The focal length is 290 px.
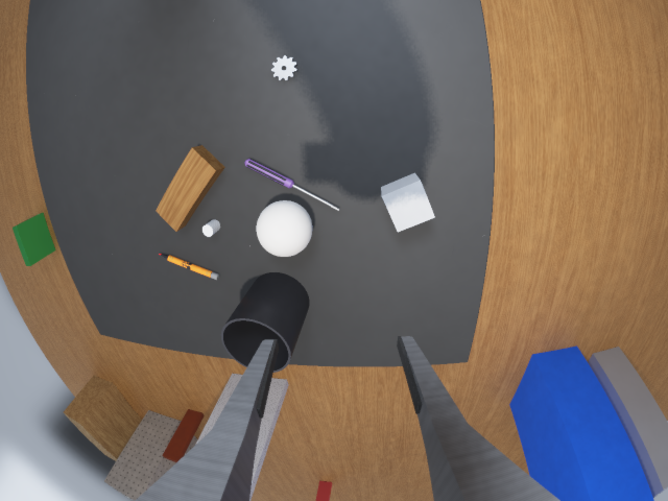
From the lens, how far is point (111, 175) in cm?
37.8

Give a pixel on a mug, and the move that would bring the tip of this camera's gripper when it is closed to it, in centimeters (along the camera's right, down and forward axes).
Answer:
[272,310], offset (-7.4, 3.4, 22.1)

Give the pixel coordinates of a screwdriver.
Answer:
[280, 179]

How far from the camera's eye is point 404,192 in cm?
29.1

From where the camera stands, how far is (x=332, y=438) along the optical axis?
177.6cm

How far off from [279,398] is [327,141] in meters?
1.44

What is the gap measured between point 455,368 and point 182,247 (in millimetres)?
1408

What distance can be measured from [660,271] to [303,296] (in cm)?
200.6

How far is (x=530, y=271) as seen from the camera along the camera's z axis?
1051 mm

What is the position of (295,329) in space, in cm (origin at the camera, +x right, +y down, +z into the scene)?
(-4.7, 9.8, 34.9)

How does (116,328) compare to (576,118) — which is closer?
(116,328)

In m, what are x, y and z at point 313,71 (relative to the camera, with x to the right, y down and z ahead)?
(-0.023, -0.204, 0.287)

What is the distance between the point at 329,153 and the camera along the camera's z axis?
0.33 m

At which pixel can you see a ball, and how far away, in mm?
(284,229), 307 mm

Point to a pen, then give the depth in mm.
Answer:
(191, 266), 416 mm

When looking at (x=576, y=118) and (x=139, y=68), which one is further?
(x=576, y=118)

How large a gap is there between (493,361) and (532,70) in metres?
1.35

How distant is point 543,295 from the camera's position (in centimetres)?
108.9

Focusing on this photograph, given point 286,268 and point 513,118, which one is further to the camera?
point 513,118

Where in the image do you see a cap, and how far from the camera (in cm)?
[211,228], 36.6 cm

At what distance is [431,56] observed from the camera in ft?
0.86

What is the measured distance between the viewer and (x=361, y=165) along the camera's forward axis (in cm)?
32.8

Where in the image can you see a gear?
(281, 66)
